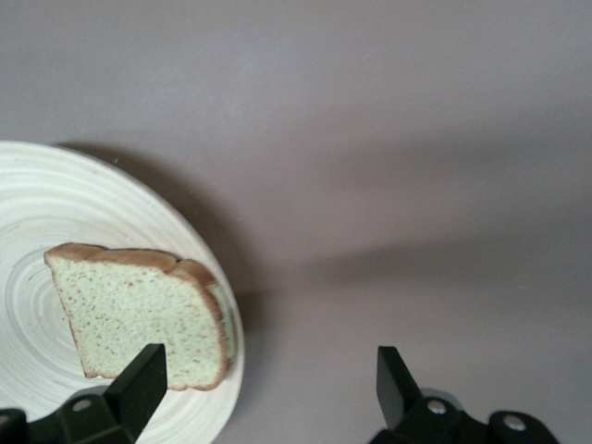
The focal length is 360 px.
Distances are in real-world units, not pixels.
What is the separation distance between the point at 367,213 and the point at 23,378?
338mm

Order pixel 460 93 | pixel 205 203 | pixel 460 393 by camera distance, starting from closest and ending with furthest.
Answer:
1. pixel 460 93
2. pixel 205 203
3. pixel 460 393

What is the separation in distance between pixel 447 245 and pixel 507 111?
0.097m

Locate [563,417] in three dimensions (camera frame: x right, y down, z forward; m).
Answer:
(0.215, 0.157, 0.288)

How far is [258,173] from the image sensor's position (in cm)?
25.9

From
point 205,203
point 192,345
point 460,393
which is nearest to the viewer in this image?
point 192,345

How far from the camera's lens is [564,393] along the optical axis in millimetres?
282

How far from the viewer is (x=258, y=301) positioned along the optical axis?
0.949ft

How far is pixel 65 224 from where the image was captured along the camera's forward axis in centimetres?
27.0

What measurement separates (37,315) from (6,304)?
0.027m

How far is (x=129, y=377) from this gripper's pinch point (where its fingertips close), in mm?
64

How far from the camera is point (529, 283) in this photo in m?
0.260

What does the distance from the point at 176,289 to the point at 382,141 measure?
171 mm

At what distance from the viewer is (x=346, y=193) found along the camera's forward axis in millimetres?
256

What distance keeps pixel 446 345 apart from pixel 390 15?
9.50 inches

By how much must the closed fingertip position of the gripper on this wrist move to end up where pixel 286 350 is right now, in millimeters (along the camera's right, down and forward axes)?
(1, 46, 135)

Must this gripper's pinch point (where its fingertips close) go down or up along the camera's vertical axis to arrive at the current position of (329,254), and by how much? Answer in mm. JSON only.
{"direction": "up", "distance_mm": 36}

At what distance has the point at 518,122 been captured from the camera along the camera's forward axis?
230 mm

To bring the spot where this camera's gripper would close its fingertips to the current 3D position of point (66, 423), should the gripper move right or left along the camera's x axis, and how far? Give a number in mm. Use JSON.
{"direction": "left", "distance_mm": 53}

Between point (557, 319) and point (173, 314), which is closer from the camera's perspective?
point (173, 314)

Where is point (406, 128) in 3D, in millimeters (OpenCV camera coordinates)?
(72, -64, 239)

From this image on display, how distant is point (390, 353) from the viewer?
0.452ft

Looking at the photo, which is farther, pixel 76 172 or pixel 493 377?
pixel 493 377

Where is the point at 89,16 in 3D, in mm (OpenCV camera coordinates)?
(-143, -142, 242)

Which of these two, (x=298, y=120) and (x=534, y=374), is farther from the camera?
(x=534, y=374)

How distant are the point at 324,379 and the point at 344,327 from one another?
5.4 centimetres

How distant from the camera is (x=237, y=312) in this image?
0.255 meters
